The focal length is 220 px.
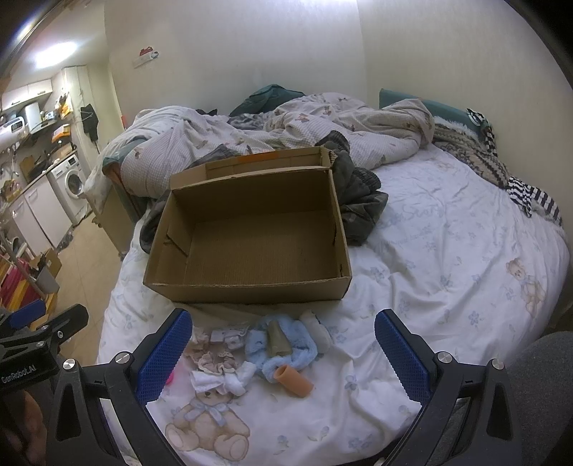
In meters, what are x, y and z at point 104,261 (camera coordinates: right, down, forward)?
(-1.312, 0.098, 1.204)

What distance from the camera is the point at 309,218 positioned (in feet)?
1.329

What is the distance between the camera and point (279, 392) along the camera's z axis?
0.226 meters

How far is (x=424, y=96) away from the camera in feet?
3.266

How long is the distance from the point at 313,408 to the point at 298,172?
1.079 ft

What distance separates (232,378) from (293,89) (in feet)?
6.131

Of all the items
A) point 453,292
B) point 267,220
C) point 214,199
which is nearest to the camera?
point 453,292

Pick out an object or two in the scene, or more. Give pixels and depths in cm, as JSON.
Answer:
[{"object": "white cloth", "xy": [218, 381], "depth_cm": 21.5}, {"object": "white sheet", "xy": [448, 251], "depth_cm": 33.8}, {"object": "orange tube", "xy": [293, 380], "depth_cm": 21.4}, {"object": "olive tube", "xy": [277, 339], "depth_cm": 24.4}, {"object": "empty brown cardboard box", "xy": [251, 232], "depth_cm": 40.7}]

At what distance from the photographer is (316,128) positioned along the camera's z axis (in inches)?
22.16

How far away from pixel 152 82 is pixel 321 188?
6.047 feet

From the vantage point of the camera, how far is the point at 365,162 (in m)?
0.580

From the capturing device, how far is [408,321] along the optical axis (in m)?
0.269

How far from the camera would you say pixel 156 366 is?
0.067 meters

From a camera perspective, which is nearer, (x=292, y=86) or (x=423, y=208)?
(x=423, y=208)

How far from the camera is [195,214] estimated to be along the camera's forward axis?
41.3 centimetres

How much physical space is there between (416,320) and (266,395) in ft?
0.749

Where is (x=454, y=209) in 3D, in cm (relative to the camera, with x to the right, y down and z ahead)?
(43.5, -10.1, 43.6)

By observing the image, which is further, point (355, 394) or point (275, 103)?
point (275, 103)
